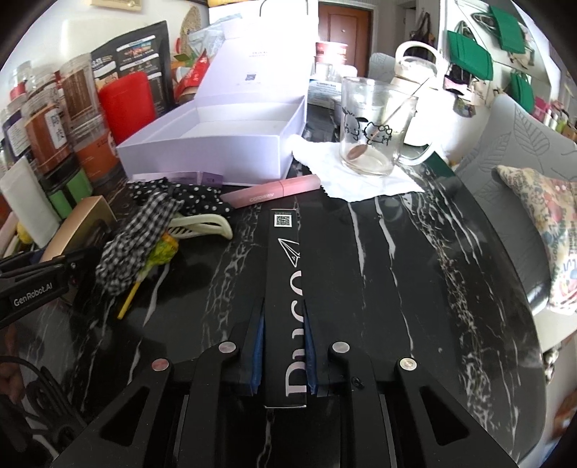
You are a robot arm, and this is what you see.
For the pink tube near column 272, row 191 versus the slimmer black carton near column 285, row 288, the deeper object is the pink tube.
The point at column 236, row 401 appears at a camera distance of 10 centimetres.
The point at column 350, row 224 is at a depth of 19 centimetres.
